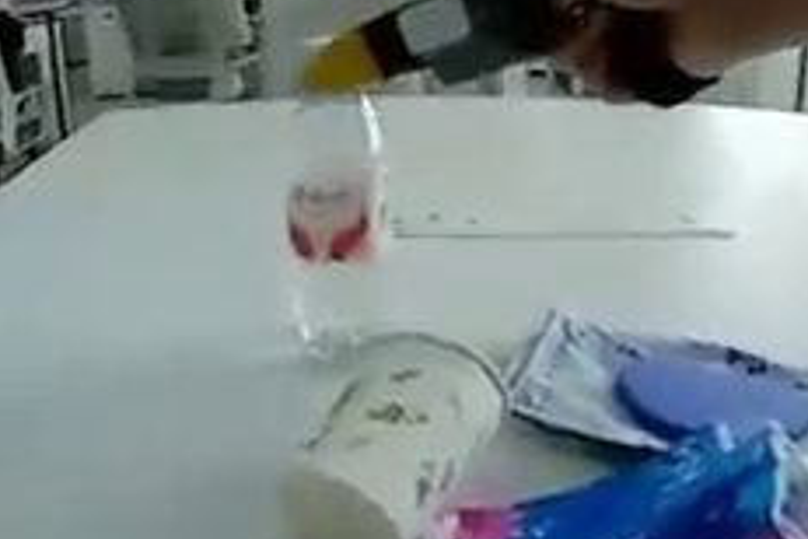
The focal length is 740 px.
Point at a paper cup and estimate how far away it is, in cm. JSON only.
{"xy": [369, 484], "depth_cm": 24.9}
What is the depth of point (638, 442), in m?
0.33
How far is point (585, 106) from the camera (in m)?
1.09
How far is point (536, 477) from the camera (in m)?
0.33
